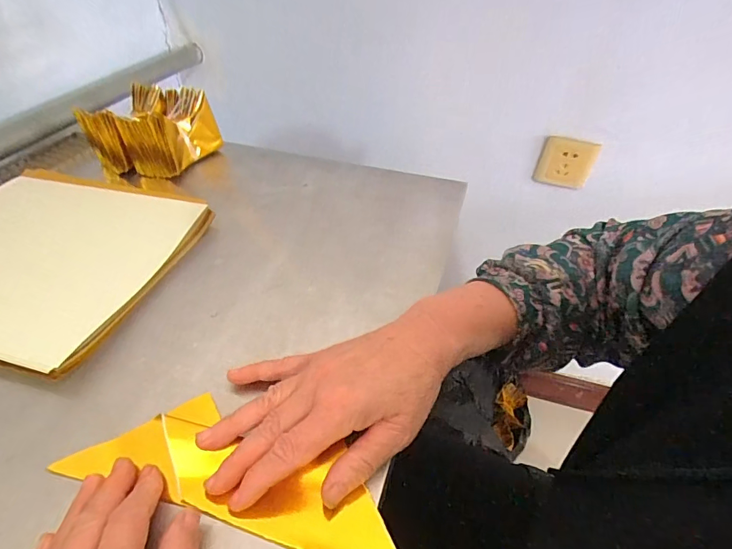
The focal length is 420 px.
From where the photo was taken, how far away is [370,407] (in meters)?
0.264

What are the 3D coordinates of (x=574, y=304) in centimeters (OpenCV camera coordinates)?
(16.1, 2.3, 32.6)

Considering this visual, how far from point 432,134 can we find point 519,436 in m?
0.743

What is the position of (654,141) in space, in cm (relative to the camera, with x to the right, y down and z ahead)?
(49.1, -22.6, 71.9)

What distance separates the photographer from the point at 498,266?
1.156 feet

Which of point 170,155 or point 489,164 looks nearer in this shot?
point 170,155

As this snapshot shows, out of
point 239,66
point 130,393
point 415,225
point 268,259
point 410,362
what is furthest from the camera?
point 239,66

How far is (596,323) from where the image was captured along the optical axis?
35.6 centimetres

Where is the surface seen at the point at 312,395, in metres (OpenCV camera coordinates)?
(-0.034, 0.078, 0.272)

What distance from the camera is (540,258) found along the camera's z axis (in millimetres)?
342

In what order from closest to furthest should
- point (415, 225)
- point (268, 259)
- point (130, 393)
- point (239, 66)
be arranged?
point (130, 393) < point (268, 259) < point (415, 225) < point (239, 66)

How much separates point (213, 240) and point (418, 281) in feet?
0.737

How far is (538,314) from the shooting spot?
0.328 meters

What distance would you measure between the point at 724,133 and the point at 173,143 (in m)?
0.858

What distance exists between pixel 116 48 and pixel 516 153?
729 millimetres

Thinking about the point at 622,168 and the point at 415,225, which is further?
the point at 622,168

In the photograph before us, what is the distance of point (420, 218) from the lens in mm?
484

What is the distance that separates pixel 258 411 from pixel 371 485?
0.289 feet

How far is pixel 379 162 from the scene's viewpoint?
81.5 cm

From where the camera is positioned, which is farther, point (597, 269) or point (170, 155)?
point (170, 155)

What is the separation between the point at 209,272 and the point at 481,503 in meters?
0.368

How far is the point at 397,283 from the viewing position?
0.409m

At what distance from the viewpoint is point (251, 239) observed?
451mm
